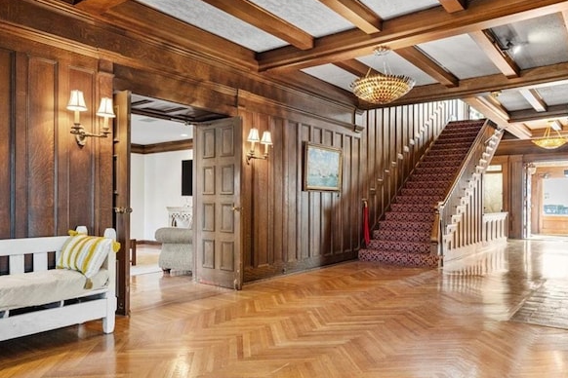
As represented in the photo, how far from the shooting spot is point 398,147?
9385 millimetres

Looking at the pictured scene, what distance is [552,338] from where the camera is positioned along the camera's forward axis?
339 centimetres

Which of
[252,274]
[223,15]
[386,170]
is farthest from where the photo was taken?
[386,170]

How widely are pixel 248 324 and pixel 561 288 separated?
4201 millimetres

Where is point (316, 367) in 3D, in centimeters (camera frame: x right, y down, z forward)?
(22, 122, 281)

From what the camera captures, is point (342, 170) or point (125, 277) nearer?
point (125, 277)

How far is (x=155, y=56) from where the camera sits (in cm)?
455

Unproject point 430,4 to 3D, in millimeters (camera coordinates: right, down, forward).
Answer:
(1441, -1814, 4104)

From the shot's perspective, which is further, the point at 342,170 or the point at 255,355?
the point at 342,170

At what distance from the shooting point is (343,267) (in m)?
7.01

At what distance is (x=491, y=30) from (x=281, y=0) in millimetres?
2506

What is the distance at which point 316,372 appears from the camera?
107 inches

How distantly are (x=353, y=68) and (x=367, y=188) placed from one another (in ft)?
9.83

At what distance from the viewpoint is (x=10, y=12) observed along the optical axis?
3443 millimetres

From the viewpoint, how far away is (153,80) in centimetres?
456

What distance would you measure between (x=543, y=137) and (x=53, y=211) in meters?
11.6

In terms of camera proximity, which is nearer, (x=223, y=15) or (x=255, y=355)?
(x=255, y=355)

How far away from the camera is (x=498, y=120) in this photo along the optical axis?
9.42 meters

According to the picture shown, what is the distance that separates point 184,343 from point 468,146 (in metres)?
8.99

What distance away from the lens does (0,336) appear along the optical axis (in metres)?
2.90

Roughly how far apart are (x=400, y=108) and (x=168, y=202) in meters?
6.55

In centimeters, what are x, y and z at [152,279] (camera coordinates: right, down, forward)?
(-191, 131, 606)

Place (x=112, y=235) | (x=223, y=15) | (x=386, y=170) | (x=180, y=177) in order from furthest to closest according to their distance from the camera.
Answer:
(x=180, y=177) > (x=386, y=170) > (x=223, y=15) > (x=112, y=235)
